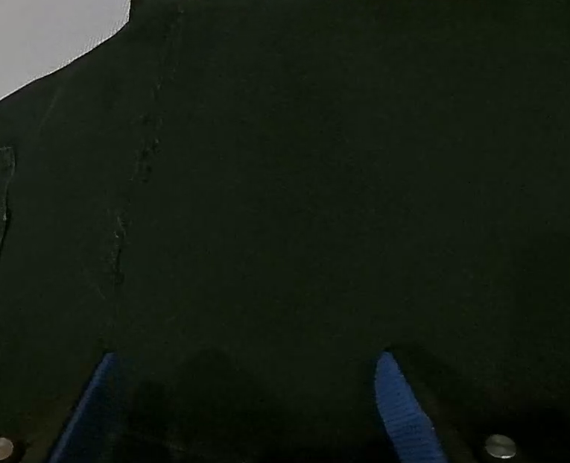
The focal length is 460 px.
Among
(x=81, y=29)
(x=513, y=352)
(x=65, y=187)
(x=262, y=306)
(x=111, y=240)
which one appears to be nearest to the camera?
(x=513, y=352)

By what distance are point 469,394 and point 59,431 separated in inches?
3.89

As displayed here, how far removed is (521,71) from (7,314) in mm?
233

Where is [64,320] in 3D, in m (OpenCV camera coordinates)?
(-0.086, 0.035, 0.164)

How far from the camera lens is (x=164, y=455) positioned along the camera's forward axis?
0.130 metres

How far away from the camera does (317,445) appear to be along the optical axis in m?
0.117

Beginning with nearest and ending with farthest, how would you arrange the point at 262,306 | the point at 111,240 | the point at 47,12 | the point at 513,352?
1. the point at 513,352
2. the point at 262,306
3. the point at 111,240
4. the point at 47,12

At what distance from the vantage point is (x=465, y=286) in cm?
12.1

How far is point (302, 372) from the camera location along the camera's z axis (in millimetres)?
126

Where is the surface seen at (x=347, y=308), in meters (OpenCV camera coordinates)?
(0.018, 0.022, 0.130)

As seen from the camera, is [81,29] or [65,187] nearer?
[65,187]

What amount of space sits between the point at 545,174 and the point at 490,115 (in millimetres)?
27

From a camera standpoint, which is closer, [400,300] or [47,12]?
[400,300]

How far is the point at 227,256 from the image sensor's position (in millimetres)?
148

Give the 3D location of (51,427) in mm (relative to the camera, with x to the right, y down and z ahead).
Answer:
(-45, 38, 75)

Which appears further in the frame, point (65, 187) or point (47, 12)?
point (47, 12)

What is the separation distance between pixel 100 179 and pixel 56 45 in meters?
0.173

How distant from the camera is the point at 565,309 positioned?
0.109 m

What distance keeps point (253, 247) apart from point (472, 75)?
0.321 ft

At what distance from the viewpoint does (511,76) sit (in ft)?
0.475

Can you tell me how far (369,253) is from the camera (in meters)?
0.134

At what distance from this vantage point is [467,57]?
0.496 ft

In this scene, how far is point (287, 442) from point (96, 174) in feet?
0.445
